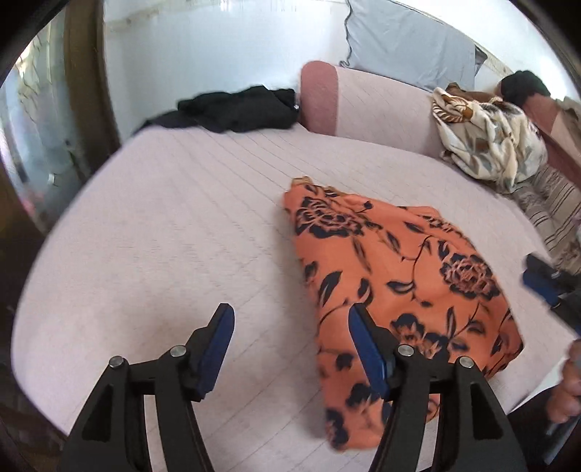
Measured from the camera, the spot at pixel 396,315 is 5.6 inches away.
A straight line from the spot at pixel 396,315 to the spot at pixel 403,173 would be 16.0 inches long.
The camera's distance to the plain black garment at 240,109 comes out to 17.8 inches.
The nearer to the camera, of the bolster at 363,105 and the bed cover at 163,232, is the bed cover.
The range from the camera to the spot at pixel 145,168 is 14.6 inches.
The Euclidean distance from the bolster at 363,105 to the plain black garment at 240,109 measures 13.4 inches.
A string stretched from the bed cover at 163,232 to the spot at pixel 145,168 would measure 9.0 inches.
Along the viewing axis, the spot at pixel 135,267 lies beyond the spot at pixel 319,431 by 3.4 inches.
